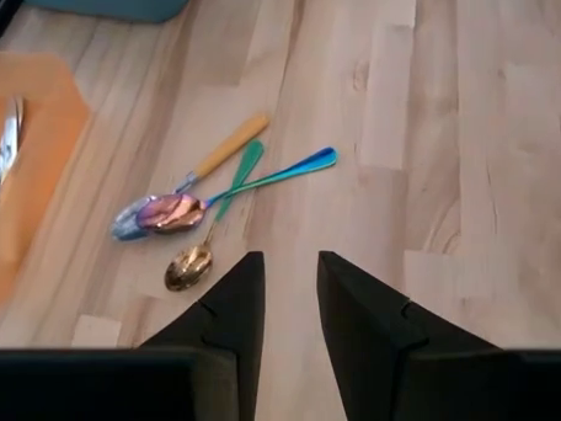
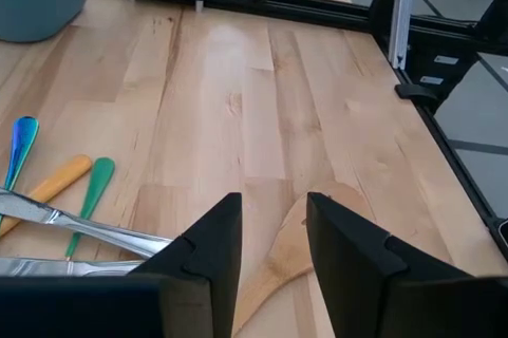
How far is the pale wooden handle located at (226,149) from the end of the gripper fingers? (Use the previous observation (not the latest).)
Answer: 30.8 cm.
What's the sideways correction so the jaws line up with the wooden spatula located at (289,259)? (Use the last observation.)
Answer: Right by 2.5 cm.
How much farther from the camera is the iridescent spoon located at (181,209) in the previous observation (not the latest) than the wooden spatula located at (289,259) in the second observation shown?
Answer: 9.5 cm.
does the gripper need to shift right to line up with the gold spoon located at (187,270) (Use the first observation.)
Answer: No.
